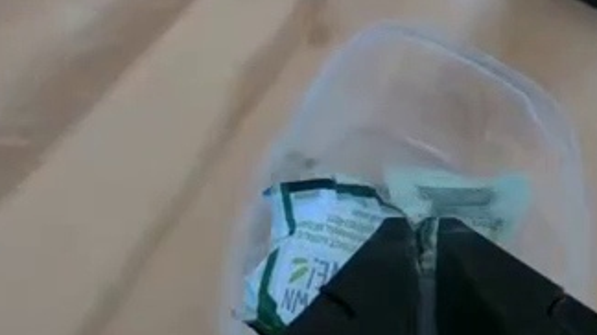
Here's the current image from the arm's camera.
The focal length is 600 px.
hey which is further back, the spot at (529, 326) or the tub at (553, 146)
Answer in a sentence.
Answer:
As for the spot at (529, 326) and the tub at (553, 146), the farther away is the tub at (553, 146).
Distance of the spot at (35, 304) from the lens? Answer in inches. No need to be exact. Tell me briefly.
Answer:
The spot at (35, 304) is at a depth of 7 inches.
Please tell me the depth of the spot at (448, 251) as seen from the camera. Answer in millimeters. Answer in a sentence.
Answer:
The estimated depth of the spot at (448, 251) from the camera is 91 millimeters.
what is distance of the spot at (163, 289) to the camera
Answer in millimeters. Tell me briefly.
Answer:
The spot at (163, 289) sits 188 millimeters from the camera.
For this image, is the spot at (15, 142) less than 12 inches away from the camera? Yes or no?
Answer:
yes
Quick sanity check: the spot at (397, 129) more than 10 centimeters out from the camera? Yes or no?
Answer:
yes
